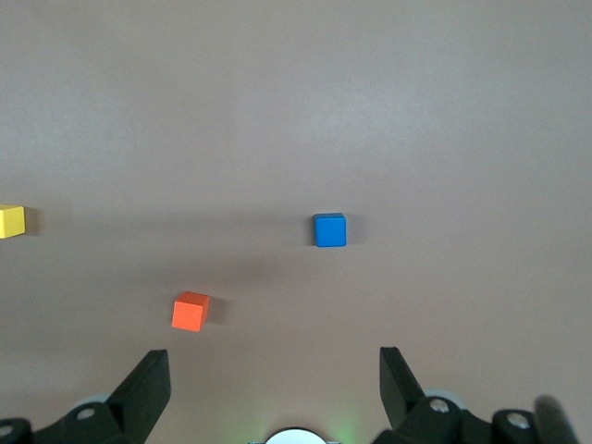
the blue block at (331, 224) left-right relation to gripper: right
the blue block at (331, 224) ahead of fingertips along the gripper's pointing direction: 43 centimeters
